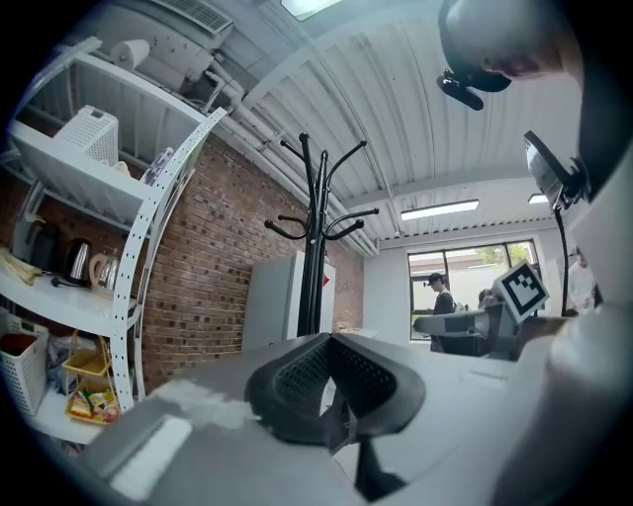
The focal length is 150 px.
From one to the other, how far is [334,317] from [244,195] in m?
2.14

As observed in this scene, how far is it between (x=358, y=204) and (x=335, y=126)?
45.58 inches

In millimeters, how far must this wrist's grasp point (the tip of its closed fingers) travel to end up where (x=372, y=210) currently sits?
442

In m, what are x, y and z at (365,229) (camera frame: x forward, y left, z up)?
(3.173, -1.030, 0.584)

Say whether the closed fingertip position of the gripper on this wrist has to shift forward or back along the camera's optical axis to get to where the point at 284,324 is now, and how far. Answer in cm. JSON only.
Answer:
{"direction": "forward", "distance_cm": 70.8}

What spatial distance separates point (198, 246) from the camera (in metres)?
0.92

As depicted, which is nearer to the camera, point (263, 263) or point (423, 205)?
point (263, 263)

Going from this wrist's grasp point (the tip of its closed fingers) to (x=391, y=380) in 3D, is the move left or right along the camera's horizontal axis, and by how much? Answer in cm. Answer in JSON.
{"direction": "right", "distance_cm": 2.7}

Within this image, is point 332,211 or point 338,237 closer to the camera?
point 338,237

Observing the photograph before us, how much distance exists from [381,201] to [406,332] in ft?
9.29

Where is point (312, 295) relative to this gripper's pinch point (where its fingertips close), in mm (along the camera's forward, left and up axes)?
(229, 24, -38)

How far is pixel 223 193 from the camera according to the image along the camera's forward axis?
1.09 metres

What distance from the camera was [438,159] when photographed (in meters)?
1.32

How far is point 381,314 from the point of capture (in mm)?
3211

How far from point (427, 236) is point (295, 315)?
3.42 m

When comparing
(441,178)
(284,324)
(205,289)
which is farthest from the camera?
(441,178)

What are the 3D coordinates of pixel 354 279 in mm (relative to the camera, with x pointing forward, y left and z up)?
(3131, -770, -501)

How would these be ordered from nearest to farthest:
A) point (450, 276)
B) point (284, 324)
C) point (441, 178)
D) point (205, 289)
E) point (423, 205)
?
point (284, 324) → point (205, 289) → point (441, 178) → point (423, 205) → point (450, 276)

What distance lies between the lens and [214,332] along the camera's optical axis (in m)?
0.92

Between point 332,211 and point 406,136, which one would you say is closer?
point 406,136

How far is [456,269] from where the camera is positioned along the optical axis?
103.51 inches

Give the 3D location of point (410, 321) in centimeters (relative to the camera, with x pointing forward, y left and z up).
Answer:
(291.1, -209.9, -150.2)

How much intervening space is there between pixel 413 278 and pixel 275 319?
3424 millimetres

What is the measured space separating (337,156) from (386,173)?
682 millimetres

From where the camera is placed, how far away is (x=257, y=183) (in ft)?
4.60

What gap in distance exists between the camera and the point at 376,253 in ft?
11.04

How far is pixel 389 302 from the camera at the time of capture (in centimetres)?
319.8
